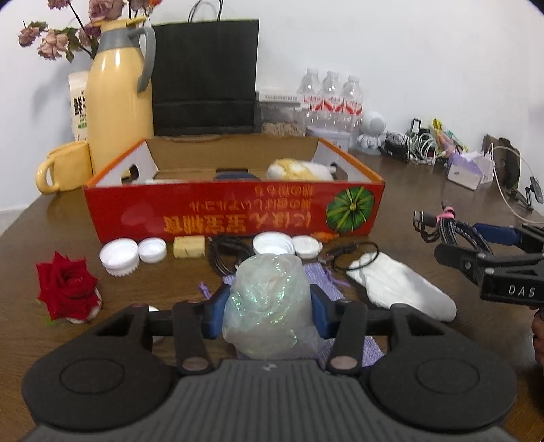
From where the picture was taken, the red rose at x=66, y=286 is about 14 cm away.
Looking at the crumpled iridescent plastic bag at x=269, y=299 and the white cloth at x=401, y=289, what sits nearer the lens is the crumpled iridescent plastic bag.
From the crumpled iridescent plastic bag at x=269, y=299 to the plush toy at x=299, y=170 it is 23 cm.
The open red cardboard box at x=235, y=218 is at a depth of 25 cm.
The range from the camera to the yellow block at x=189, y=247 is 24 cm.
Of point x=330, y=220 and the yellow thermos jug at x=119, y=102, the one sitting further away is the yellow thermos jug at x=119, y=102.
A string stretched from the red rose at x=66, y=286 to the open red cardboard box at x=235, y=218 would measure 17 cm.
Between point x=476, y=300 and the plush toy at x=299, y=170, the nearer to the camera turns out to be point x=476, y=300.
